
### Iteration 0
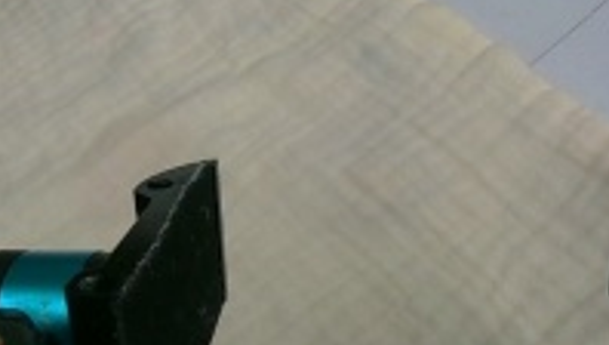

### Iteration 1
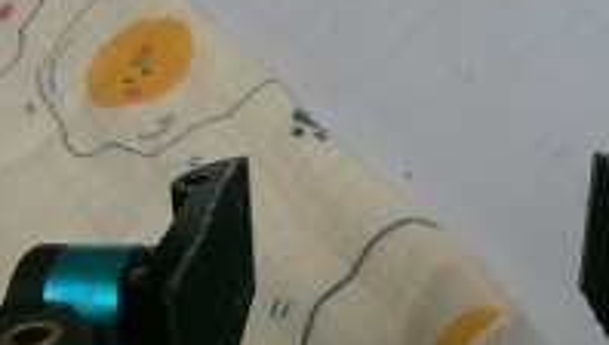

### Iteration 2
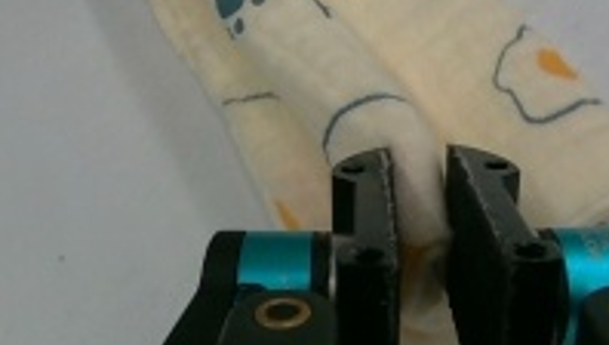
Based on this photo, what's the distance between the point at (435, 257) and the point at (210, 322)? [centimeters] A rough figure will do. I'd say 4 cm.
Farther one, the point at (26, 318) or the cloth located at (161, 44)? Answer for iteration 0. My answer is the cloth located at (161, 44).
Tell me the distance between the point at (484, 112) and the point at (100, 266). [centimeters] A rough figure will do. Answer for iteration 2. Best guess: 10 cm.
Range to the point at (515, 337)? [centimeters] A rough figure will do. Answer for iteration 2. About 7 cm.
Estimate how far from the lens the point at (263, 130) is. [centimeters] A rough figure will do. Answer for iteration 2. I'd say 16 cm.
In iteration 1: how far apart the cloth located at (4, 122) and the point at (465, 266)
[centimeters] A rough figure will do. Close to 16 cm.
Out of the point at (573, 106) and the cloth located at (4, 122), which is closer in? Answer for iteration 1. That's the point at (573, 106).
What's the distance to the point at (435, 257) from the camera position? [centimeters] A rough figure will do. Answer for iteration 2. Somewhere near 10 cm.
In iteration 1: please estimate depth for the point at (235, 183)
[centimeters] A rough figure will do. Roughly 10 cm.
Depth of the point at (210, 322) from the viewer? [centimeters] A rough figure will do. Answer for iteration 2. Roughly 7 cm from the viewpoint.
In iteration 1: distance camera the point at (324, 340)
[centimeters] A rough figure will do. About 15 cm.
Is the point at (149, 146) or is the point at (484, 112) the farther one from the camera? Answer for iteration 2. The point at (149, 146), by depth.
